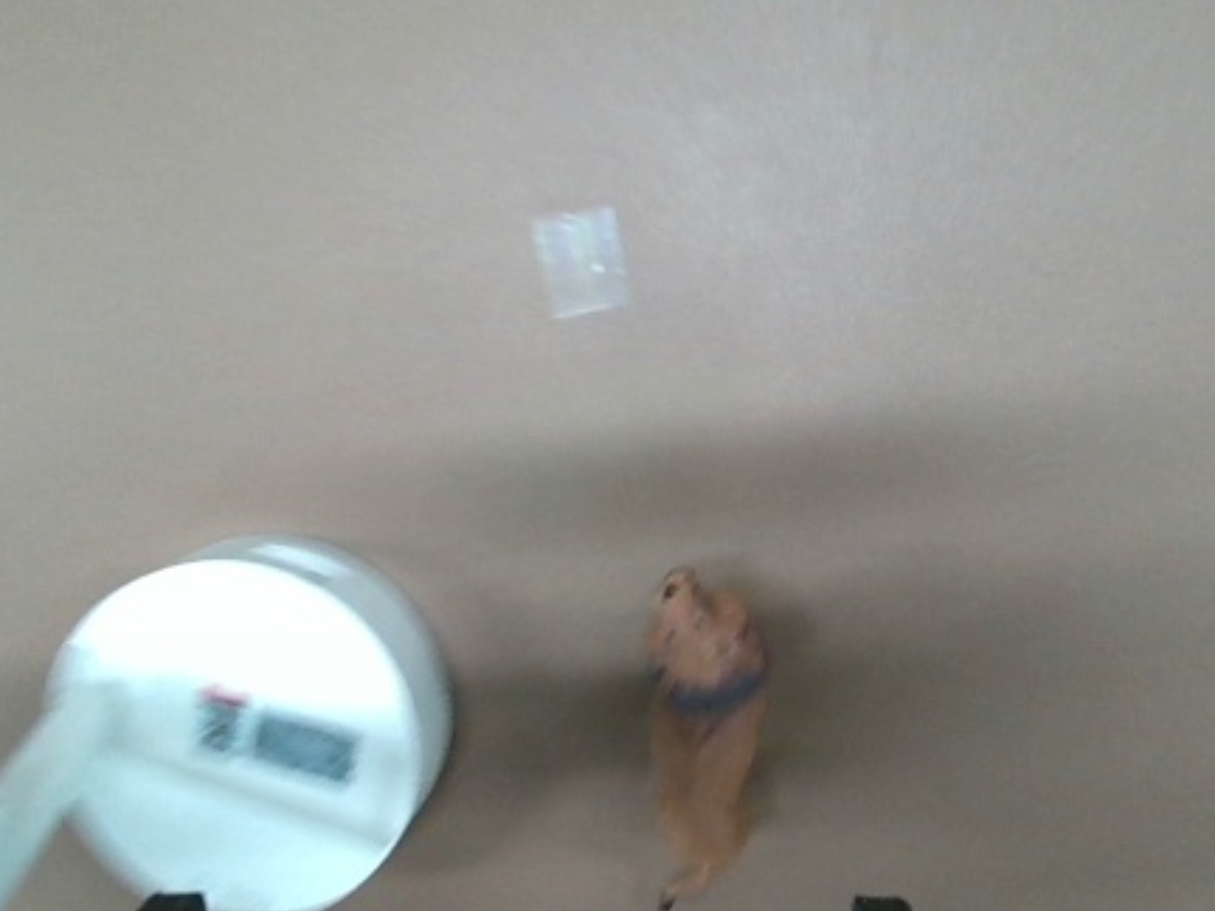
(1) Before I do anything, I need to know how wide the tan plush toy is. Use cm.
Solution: 2.8
